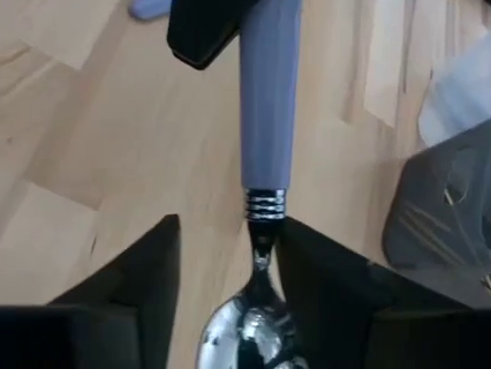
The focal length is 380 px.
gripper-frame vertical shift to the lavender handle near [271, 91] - 1.5 inches up.
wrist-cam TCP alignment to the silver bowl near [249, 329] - 0.2 inches right; 1.3 inches down.
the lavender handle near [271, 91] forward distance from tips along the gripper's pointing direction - 0.4 inches.
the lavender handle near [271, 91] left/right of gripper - Right.
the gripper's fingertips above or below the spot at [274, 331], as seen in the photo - Above.
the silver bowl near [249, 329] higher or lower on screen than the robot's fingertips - Lower.
